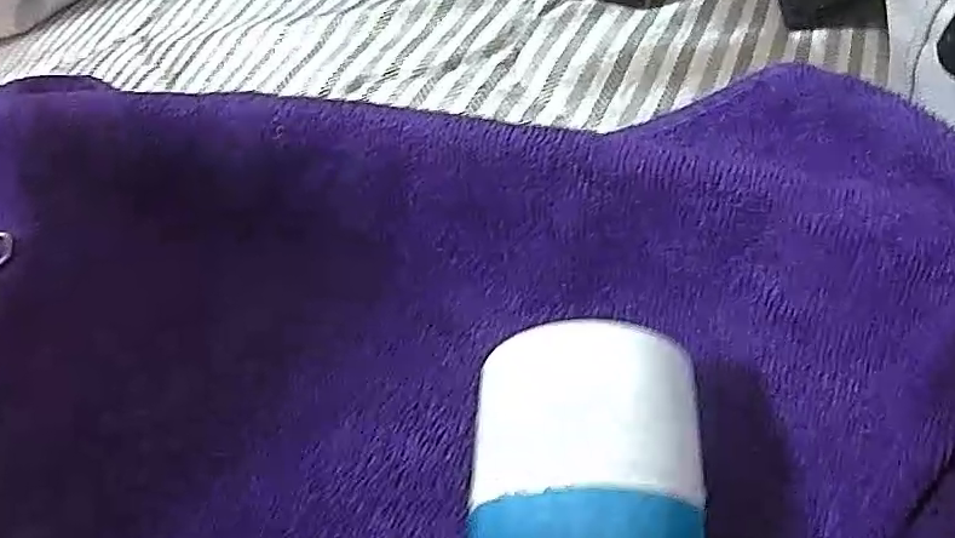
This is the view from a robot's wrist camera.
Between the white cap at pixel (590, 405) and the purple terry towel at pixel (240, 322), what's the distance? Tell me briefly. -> It's about 0.092 m.
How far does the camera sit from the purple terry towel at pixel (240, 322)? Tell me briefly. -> It's roughly 0.154 m from the lens.
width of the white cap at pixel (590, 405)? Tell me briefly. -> roughly 0.033 m
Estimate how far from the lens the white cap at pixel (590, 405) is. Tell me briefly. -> Somewhere near 0.105 m.
